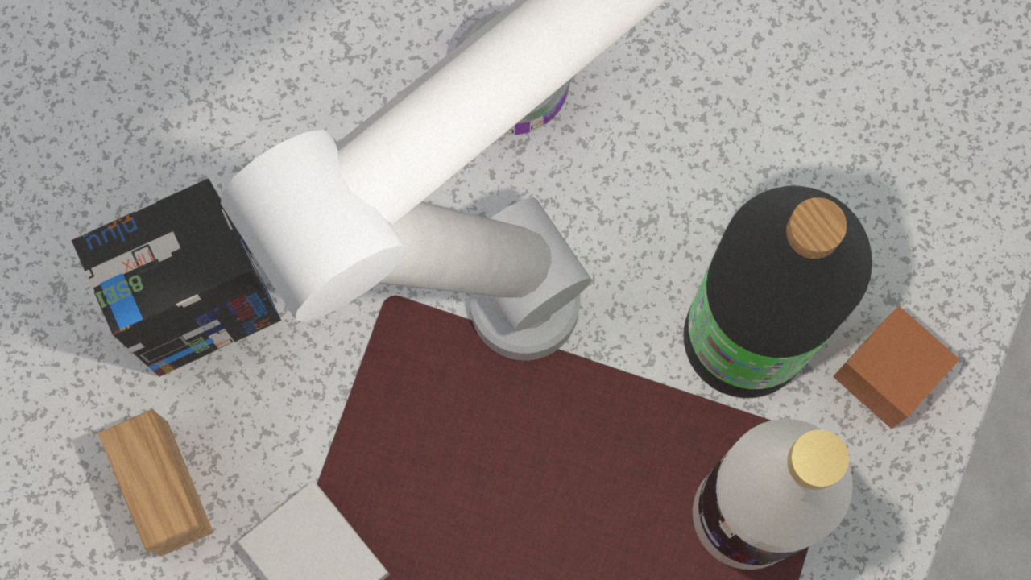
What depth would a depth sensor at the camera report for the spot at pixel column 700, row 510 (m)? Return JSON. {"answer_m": 1.20}
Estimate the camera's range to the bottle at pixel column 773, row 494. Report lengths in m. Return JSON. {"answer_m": 1.02}
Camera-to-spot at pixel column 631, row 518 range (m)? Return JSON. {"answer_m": 1.25}
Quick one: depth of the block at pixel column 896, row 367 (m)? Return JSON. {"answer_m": 1.22}
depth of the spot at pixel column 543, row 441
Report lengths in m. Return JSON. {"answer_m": 1.26}
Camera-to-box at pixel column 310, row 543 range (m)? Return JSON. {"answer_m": 1.22}
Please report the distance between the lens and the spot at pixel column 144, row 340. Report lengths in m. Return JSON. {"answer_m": 1.16}
